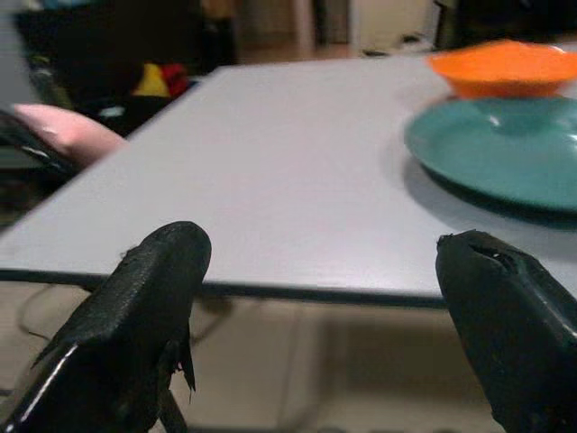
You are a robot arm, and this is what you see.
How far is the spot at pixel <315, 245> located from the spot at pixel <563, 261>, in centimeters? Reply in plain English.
Measured point to point, the spot at pixel <315, 245> and the spot at pixel <563, 261> are 17.0 centimeters apart.

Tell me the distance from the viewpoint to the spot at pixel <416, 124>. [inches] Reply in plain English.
The camera is separated from the spot at pixel <416, 124> by 14.6 inches.

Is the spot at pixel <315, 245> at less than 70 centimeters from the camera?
Yes.

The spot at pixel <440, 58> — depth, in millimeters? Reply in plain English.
Looking through the camera, the spot at pixel <440, 58> is about 480 millimeters away.

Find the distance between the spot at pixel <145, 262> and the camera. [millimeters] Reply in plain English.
Measured from the camera, the spot at pixel <145, 262> is 74 millimeters away.

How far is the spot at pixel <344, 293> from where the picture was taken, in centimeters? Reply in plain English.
The estimated depth of the spot at pixel <344, 293> from the camera is 25.0 centimeters.

